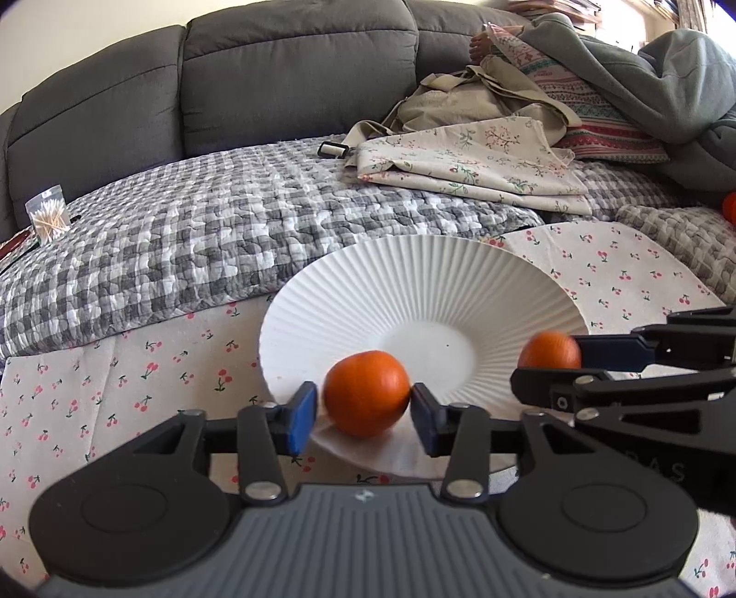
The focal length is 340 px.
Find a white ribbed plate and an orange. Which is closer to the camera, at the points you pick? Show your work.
White ribbed plate: at (456, 308), depth ≈ 25.9 cm
Orange: at (366, 389), depth ≈ 13.0 cm
Compare the depths: 13.0 < 25.9
Answer: orange
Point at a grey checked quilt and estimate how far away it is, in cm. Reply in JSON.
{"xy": [167, 241], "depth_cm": 29.4}
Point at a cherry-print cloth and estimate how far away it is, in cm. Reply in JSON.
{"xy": [121, 378], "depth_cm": 23.2}
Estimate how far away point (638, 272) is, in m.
0.28
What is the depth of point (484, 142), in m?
0.46
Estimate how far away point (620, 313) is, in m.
0.25
